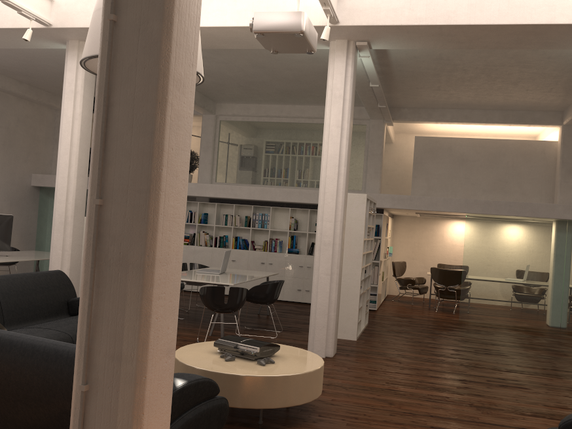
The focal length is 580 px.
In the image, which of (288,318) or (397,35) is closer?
(397,35)

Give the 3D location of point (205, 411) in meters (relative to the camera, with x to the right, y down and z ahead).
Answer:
(-0.62, 1.51, 4.47)

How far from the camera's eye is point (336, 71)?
9138 millimetres

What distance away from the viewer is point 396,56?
10.9 meters

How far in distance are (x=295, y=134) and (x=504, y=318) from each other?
23.8ft

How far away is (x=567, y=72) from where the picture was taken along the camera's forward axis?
36.3ft

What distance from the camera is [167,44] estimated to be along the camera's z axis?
2.97 meters

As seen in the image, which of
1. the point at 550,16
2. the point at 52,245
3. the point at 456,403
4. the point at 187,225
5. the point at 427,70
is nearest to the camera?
the point at 456,403

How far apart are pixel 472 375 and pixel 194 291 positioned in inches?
369

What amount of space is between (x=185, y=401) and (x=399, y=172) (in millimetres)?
15727

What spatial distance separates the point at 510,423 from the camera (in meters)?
6.39

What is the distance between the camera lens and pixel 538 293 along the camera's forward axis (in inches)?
543

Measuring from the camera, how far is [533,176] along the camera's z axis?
14.9 m

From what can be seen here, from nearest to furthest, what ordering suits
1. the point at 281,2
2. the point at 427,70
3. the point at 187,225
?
the point at 281,2
the point at 427,70
the point at 187,225

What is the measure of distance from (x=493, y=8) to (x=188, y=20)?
20.1 ft

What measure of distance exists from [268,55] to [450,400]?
7323 millimetres

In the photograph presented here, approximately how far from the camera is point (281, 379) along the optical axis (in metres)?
5.59

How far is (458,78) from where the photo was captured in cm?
1205

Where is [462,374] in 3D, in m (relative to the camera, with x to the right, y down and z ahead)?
(2.62, 2.38, 8.55)

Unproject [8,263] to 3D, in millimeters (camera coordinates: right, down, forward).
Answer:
(-6842, 1202, 14413)

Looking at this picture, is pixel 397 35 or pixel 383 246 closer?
pixel 397 35

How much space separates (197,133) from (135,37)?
1812cm

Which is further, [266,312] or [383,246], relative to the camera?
[383,246]
